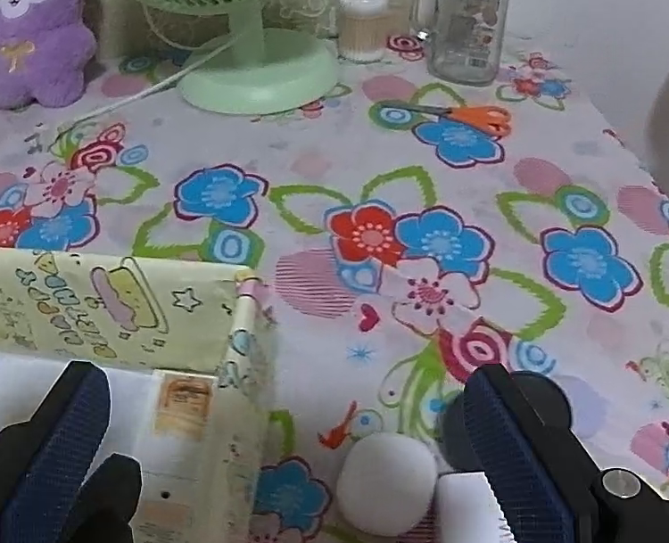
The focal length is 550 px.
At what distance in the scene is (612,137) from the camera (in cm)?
49.1

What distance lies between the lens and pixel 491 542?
0.223 meters

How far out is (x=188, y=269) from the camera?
0.240 m

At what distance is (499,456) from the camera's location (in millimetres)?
100

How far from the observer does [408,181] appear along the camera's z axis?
437mm

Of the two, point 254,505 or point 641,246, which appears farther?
point 641,246

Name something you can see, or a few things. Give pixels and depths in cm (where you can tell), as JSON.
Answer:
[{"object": "glass jar", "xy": [467, 16]}, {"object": "white card", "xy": [472, 529], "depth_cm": 22.9}, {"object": "purple plush", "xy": [35, 26], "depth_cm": 46.5}, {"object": "white ball", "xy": [387, 485], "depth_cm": 25.2}]

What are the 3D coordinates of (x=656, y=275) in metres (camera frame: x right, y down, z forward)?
(0.245, 0.007, 0.368)

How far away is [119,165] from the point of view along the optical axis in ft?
1.484

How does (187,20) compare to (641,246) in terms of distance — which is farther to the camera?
(187,20)

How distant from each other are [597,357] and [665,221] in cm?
17.4

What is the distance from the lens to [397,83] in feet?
1.802

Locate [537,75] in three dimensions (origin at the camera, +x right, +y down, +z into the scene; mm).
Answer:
(237, -219, 573)

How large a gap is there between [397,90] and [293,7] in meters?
0.184

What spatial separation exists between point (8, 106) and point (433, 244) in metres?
0.487

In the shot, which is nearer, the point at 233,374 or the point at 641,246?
the point at 233,374

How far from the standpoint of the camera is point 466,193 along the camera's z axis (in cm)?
42.7

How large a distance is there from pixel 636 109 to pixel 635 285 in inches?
22.07
